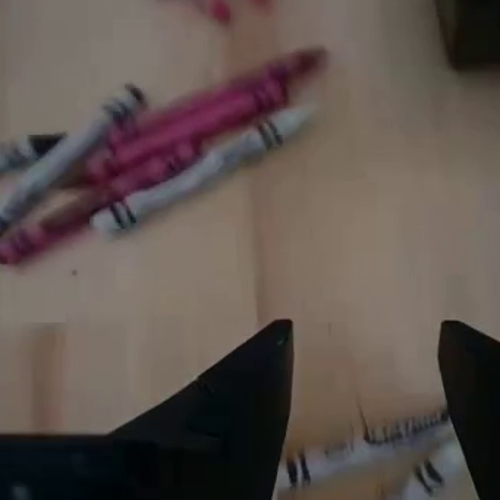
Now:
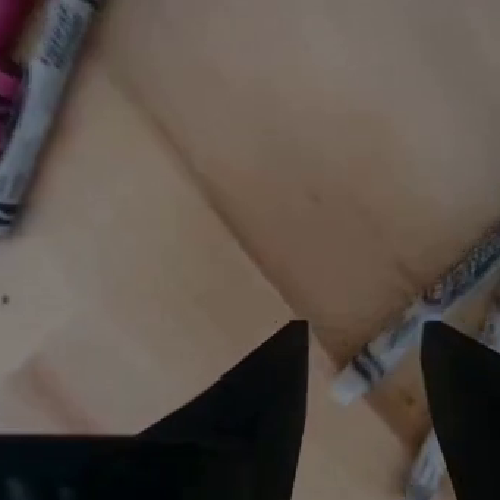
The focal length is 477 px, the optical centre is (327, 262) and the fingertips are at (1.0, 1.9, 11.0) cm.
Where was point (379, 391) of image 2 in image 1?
[294, 498]
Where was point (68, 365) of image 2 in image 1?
[77, 345]
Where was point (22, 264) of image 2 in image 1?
[107, 257]
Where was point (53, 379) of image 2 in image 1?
[59, 354]
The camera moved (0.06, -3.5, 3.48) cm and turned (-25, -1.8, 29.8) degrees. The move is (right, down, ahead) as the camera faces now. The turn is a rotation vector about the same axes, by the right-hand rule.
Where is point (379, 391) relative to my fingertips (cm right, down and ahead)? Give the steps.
In image 1: (294, 498)
Lens distortion: small
Without the rotation = (294, 498) rotated by (25, 1.8, -29.8) degrees = (370, 265)
Parallax in y = 265 − 391 = -126 px
Pixels from centre = 265 − 262 = 3 px
Depth = (focal length × move down − pixels from centre × move ahead) ÷ parallax = (477 × (-3.5) − 3 × 3.48) ÷ (-126) = (-1669.5 − 10.44) ÷ (-126) = -1679.94 ÷ (-126) = 13.3 cm
Right of the camera = (x − centre x) × depth ÷ focal length = (379 − 327) × 13.3 ÷ 477 = 1.4 cm
Down from the camera = (y − centre y) × depth ÷ focal length = (391 − 262) × 13.3 ÷ 477 = 3.6 cm
From the fingertips = (right, down, depth) − fingertips = (1.4, 3.6, 13.3) − (1.0, 1.9, 11.0) = (0.4, 1.7, 2.3) cm
Between the fingers? no
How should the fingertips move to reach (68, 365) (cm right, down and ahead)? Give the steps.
In image 1: (77, 345)
Lens distortion: small
Without the rotation = (77, 345) rotated by (25, 1.8, -29.8) degrees = (122, 250)
Parallax in y = 250 − 365 = -115 px
Pixels from centre = 250 − 262 = -12 px
Depth = (focal length × move down − pixels from centre × move ahead) ÷ parallax = (477 × (-3.5) − (-12) × 3.48) ÷ (-115) = (-1669.5 − (-41.76)) ÷ (-115) = -1627.74 ÷ (-115) = 14.2 cm
Right of the camera = (x − centre x) × depth ÷ focal length = (68 − 327) × 14.2 ÷ 477 = -7.7 cm
Down from the camera = (y − centre y) × depth ÷ focal length = (365 − 262) × 14.2 ÷ 477 = 3.1 cm
From the fingertips = (right, down, depth) − fingertips = (-7.7, 3.1, 14.2) − (1.0, 1.9, 11.0) = (-8.7, 1.2, 3.2) cm
Between the fingers? no
